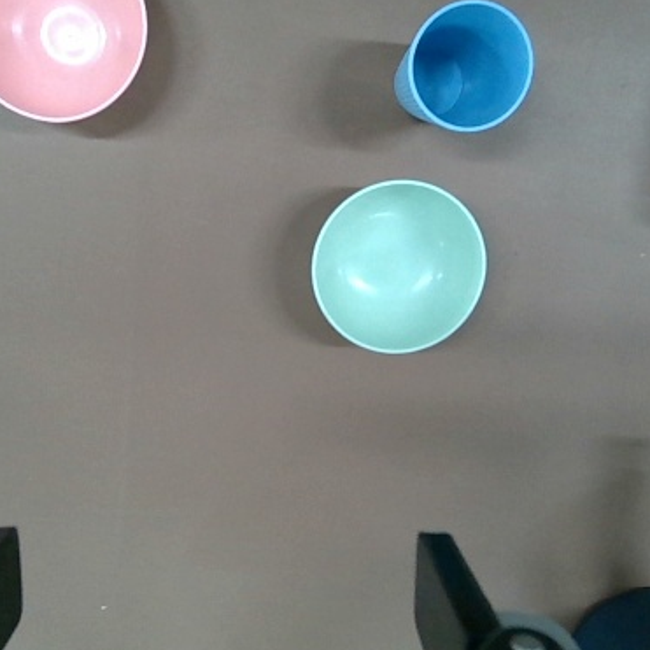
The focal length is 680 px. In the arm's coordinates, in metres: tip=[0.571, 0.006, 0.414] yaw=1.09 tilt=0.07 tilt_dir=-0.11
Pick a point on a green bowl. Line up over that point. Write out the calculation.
Green bowl: at (398, 261)
Going straight down, the gripper lands at: (238, 283)
Error right in the picture: about 0.133 m
Error up in the picture: about 0.017 m
Picture right, in the arm's axes = (cos(yaw), sin(yaw)) = (cos(1.09), sin(1.09)) = (0.462, 0.887)
Picture up, in the arm's axes = (-sin(yaw), cos(yaw)) = (-0.887, 0.462)
Move = error right * picture right + error up * picture up = 0.133 * (0.462, 0.887) + 0.017 * (-0.887, 0.462) = (0.046, 0.126) m
Goal = tip + move = (0.571, 0.006) + (0.046, 0.126) = (0.617, 0.132) m
Distance to move = sqrt(0.046^2 + 0.126^2) = 0.134 m
Lined up before moving (within 0.02 m)? 0.134 >= 0.02, so no
